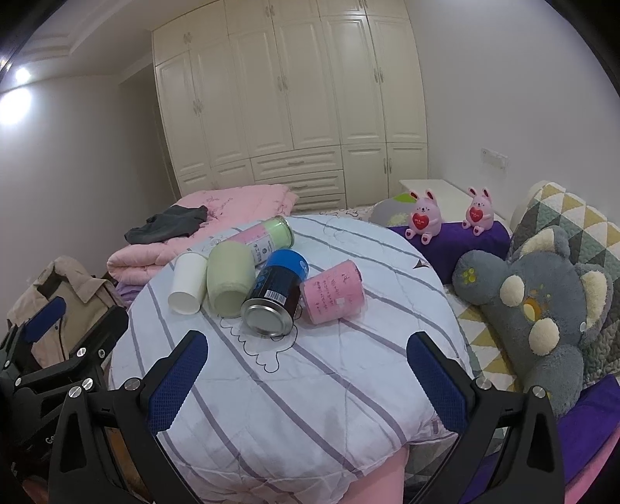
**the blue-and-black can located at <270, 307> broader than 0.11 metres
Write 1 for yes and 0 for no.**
0

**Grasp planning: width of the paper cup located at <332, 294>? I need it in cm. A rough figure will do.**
7 centimetres.

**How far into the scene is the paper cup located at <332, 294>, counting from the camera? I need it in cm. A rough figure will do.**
26 centimetres.

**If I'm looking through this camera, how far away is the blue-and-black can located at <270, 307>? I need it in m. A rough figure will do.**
0.26 metres.

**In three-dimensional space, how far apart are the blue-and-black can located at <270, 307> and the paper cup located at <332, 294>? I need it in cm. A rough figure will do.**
7 centimetres.

